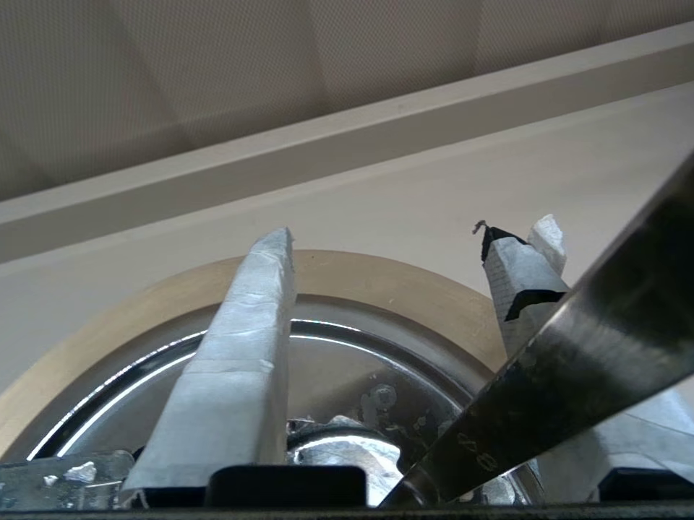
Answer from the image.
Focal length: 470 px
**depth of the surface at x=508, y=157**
229 millimetres.

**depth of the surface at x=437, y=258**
210 millimetres.

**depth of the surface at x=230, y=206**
243 millimetres.

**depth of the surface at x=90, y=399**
192 millimetres.

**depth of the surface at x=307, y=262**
211 millimetres.

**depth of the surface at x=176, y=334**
202 millimetres.

